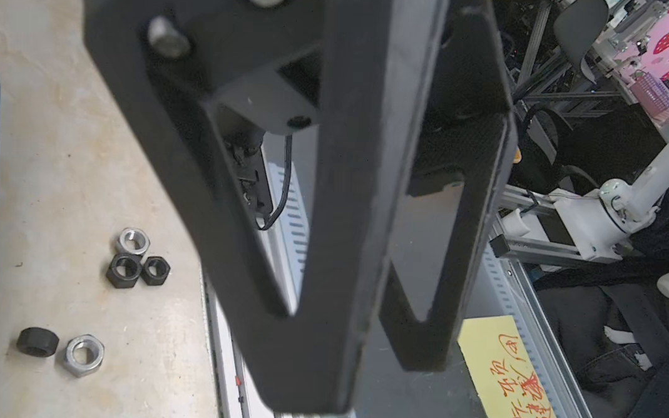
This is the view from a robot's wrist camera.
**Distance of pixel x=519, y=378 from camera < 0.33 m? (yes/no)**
no

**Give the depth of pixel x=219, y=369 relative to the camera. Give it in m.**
around 0.326 m

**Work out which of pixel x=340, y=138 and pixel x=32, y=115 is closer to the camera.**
pixel x=340, y=138

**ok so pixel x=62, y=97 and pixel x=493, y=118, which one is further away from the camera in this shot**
pixel x=62, y=97

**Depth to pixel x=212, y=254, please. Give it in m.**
around 0.077 m

